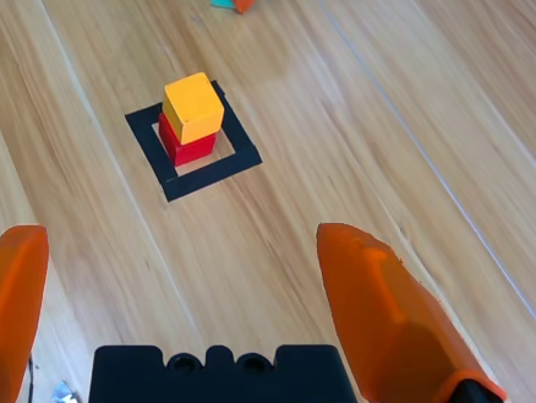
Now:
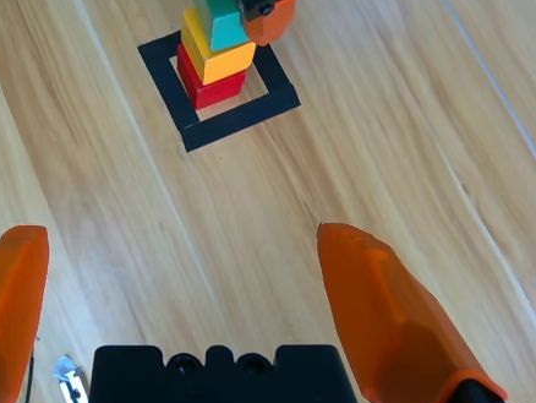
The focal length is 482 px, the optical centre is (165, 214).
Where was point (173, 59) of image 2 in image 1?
[155, 125]
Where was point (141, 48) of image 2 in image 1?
[128, 116]
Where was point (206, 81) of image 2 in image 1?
[183, 141]
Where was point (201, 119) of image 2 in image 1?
[179, 174]
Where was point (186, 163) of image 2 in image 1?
[167, 211]
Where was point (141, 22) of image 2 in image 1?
[127, 96]
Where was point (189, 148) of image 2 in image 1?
[169, 199]
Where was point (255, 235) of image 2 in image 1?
[228, 271]
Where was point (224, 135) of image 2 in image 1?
[199, 187]
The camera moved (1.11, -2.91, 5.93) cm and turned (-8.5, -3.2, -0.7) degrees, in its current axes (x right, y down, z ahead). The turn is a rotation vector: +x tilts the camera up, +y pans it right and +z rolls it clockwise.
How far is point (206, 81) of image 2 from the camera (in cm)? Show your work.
Same point in image 1: (183, 141)
Lens distortion: small
Corrected for the turn = (183, 141) rotated by (8.5, 3.2, 0.7) degrees = (213, 66)
Parallax in y = 66 - 81 = -15 px
Pixels from centre = 66 - 214 = -148 px
Depth = (focal length * move down - pixels from centre * move ahead) / parallax = (482 * (-2.91) - (-148) * 5.93) / (-15) = (-1402.62 - (-877.64)) / (-15) = -524.98 / (-15) = 35.0 cm
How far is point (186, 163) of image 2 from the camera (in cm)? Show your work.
Same point in image 1: (167, 211)
Lens distortion: small
Corrected for the turn = (167, 211) rotated by (8.5, 3.2, 0.7) degrees = (195, 139)
Parallax in y = 139 - 163 = -24 px
Pixels from centre = 139 - 214 = -75 px
Depth = (focal length * move down - pixels from centre * move ahead) / parallax = (482 * (-2.91) - (-75) * 5.93) / (-24) = (-1402.62 - (-444.75)) / (-24) = -957.87 / (-24) = 39.9 cm
